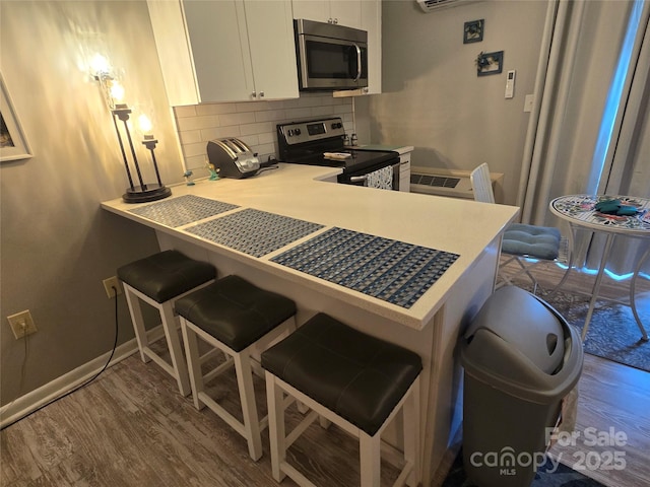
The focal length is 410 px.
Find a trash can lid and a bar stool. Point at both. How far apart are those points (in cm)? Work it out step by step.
Trash can lid: at (522, 327), depth ≈ 117.0 cm
Bar stool: at (237, 338), depth ≈ 129.9 cm
Gap across the image ≈ 84.3 cm
Depth gap = 129.9 - 117.0 = 12.9 cm
Total distance = √(gap across the image² + depth gap²) = √(84.3² + 12.9²) = 85.3 cm
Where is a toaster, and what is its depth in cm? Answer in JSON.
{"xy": [233, 158], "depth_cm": 201.2}
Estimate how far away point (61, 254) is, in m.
1.75
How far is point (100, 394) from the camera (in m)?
1.81
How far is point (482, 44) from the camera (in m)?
2.63
